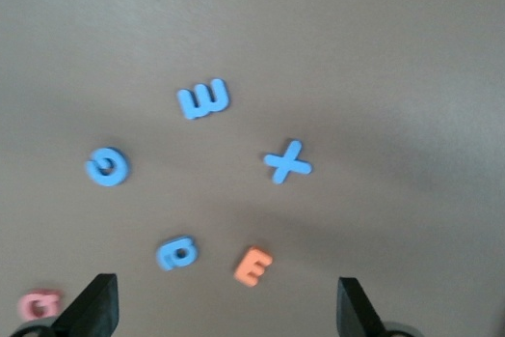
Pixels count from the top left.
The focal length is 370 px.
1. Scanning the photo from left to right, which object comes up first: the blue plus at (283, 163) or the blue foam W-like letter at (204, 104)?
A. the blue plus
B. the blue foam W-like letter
B
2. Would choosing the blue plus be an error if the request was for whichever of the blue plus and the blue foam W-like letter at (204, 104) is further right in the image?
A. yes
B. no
B
